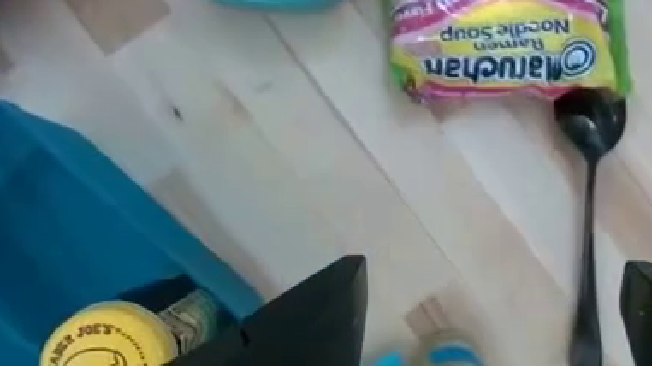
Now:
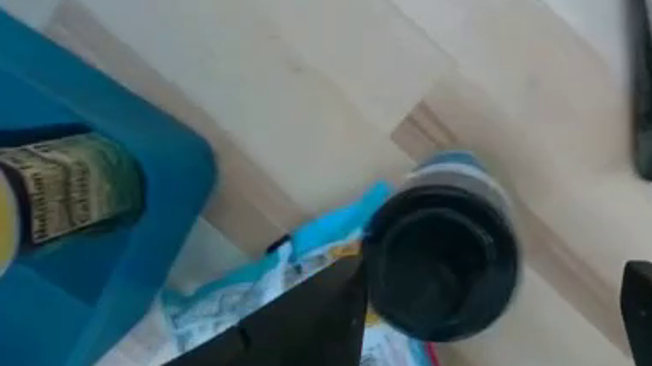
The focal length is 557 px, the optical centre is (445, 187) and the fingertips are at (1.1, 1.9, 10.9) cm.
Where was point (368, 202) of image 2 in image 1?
out of view
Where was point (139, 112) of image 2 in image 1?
[221, 270]
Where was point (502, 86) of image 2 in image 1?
[488, 294]
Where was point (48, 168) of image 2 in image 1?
[189, 331]
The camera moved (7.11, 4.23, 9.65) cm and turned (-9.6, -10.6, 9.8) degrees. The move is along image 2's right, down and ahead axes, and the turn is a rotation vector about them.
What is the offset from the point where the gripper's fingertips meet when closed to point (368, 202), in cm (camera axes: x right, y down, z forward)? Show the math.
Same point in image 1: out of view, so can't triangulate
Depth by eye ~ 24.0 cm
Right of the camera = (x - centre x) * depth / focal length = (368 - 445) * 24.0 / 557 = -3.3 cm
Down from the camera = (y - centre y) * depth / focal length = (202 - 187) * 24.0 / 557 = 0.6 cm
From the fingertips = (right, down, depth) - fingertips = (-3.3, 0.6, 24.0) - (1.1, 1.9, 10.9) = (-4.4, -1.3, 13.1) cm
Between the fingers? no
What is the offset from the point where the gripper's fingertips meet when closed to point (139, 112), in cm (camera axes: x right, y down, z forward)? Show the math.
Same point in image 1: (221, 270)
Lens distortion: small
Corrected for the turn = (221, 270) rotated by (9.6, 10.6, -9.8) degrees = (344, 200)
Parallax in x = 344 - 139 = 205 px
Pixels from centre = 344 - 445 = -101 px
Depth = (focal length * move right - pixels from centre * move ahead) / parallax = (557 * 7.11 - (-101) * 9.65) / 205 = (3960.27 - (-974.65)) / 205 = 4934.92 / 205 = 24.1 cm
Right of the camera ~ -13.4 cm
Down from the camera ~ -3.3 cm
From the fingertips = (right, down, depth) - fingertips = (-13.4, -3.3, 24.1) - (1.1, 1.9, 10.9) = (-14.5, -5.2, 13.2) cm
Between the fingers? no
